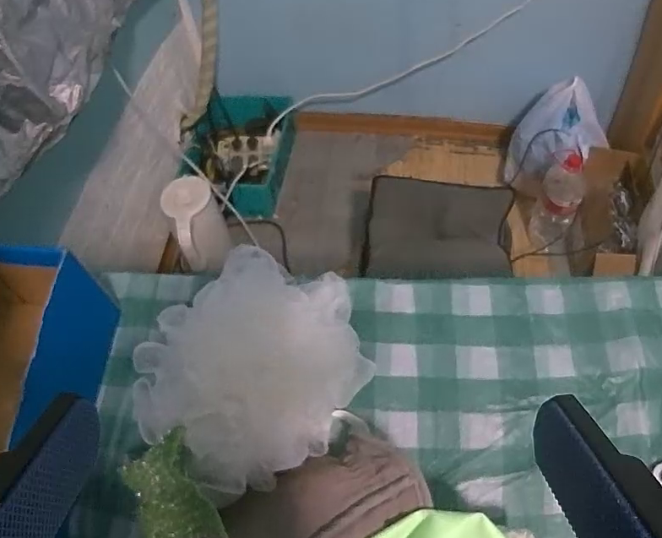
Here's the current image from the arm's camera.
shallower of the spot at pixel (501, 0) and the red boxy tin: Not found.
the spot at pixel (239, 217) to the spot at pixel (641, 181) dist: 99.2 cm.
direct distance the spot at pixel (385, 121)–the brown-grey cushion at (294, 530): 132.7 cm.
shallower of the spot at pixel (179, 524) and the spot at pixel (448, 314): The spot at pixel (179, 524).
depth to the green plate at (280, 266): Green plate not found.
